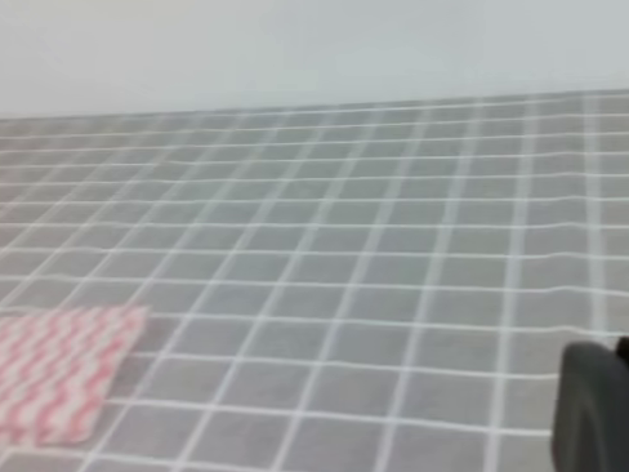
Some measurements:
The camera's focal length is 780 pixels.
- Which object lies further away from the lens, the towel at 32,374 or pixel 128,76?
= pixel 128,76
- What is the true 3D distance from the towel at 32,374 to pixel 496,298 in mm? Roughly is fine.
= 267
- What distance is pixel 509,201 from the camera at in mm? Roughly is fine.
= 554
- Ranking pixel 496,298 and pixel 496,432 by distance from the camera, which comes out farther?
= pixel 496,298
